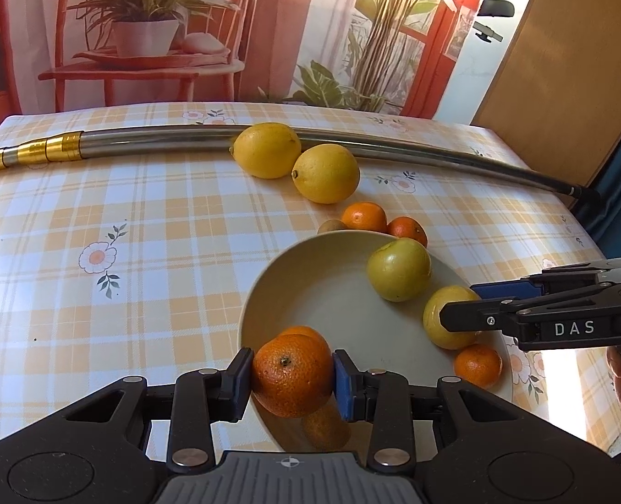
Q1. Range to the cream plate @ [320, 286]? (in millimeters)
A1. 248 millimeters

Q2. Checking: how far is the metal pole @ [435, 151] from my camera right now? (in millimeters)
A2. 415 millimeters

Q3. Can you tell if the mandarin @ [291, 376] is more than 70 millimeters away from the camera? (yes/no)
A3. Yes

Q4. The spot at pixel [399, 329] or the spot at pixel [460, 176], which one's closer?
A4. The spot at pixel [399, 329]

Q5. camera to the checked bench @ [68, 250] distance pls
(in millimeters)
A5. 220 millimeters

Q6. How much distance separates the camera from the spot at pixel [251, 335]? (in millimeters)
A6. 192 millimeters

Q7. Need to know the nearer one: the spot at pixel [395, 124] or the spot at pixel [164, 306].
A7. The spot at pixel [164, 306]

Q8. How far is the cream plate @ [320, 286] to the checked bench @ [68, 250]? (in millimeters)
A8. 200 millimeters

